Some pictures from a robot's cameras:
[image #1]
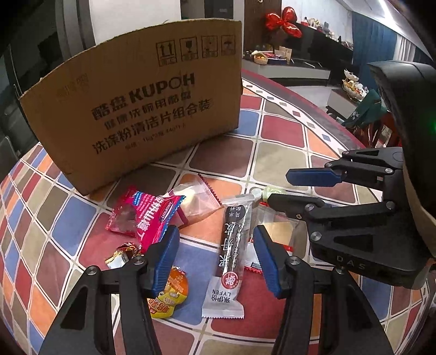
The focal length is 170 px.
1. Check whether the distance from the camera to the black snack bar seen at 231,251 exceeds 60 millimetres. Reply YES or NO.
YES
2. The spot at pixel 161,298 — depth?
98 millimetres
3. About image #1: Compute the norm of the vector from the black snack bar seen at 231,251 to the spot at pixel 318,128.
257 millimetres
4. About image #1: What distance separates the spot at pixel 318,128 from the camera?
242 millimetres
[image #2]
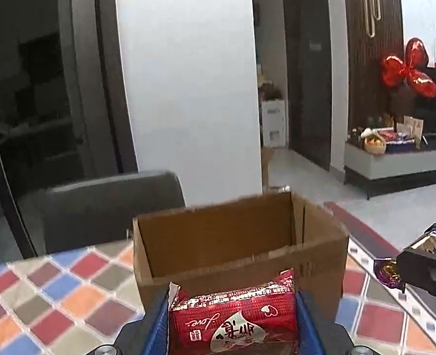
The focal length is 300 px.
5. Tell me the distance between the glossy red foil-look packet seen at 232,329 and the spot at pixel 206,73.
1292 millimetres
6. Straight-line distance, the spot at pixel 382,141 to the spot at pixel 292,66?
1594 millimetres
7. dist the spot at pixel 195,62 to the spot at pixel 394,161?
1771 millimetres
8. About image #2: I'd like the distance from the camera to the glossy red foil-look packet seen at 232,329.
96 millimetres
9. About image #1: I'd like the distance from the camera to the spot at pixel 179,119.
168 millimetres
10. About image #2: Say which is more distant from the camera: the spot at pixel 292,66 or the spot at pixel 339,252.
The spot at pixel 292,66
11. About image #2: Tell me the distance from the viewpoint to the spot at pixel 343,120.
2429 millimetres
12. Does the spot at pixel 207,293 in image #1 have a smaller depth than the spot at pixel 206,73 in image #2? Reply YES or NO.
YES
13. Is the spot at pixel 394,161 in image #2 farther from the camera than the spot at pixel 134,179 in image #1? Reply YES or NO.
YES
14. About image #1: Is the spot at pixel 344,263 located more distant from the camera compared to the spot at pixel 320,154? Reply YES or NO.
NO
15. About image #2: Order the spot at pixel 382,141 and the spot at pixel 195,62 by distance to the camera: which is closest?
The spot at pixel 195,62
